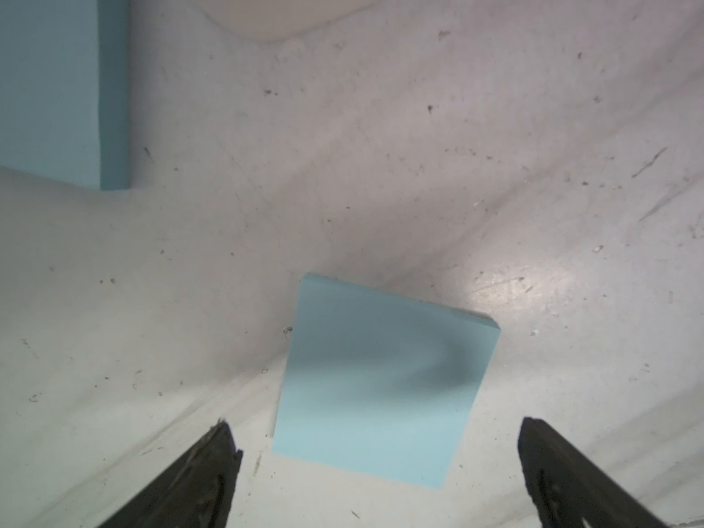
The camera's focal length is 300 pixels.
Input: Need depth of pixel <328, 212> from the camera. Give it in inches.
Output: 4
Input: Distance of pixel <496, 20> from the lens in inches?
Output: 3
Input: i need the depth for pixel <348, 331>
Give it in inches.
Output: 4
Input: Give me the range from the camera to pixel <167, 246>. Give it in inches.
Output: 4
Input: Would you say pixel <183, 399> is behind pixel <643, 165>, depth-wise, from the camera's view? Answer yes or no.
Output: yes
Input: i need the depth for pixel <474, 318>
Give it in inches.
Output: 4
